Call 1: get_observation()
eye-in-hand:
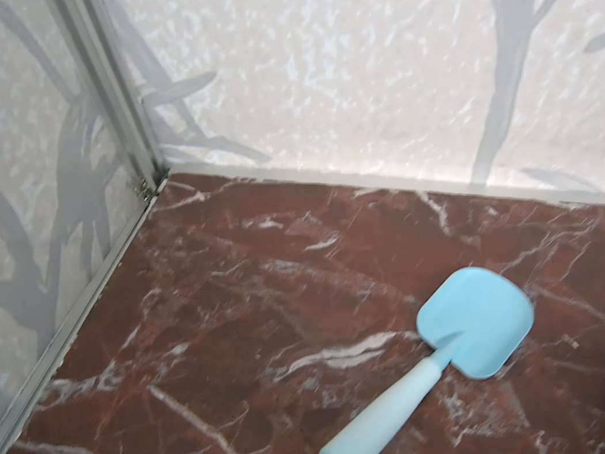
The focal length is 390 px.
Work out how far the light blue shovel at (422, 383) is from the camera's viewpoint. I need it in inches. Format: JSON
{"result_in": 10.1}
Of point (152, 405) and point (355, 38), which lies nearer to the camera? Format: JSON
{"result": "point (152, 405)"}
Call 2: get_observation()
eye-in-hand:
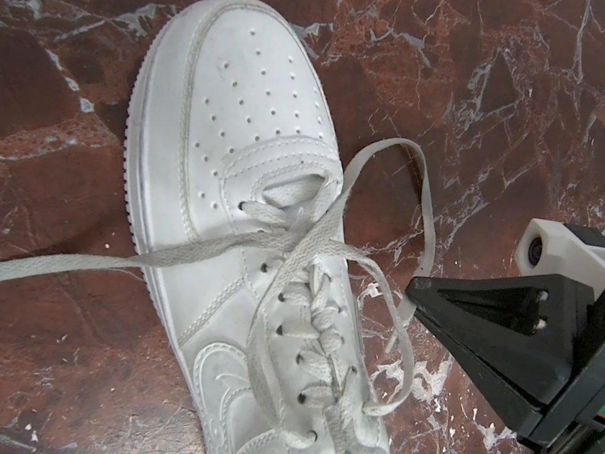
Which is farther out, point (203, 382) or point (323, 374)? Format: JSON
{"result": "point (203, 382)"}
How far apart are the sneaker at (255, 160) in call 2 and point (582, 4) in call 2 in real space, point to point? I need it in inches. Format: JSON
{"result_in": 14.2}
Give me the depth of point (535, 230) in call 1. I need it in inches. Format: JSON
{"result_in": 14.2}
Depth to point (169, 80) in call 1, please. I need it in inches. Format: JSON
{"result_in": 17.2}
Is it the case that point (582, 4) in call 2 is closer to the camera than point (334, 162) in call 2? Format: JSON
{"result": false}
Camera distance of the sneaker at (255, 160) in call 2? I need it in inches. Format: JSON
{"result_in": 6.6}
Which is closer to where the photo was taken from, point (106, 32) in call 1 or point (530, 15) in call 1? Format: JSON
{"result": "point (530, 15) in call 1"}
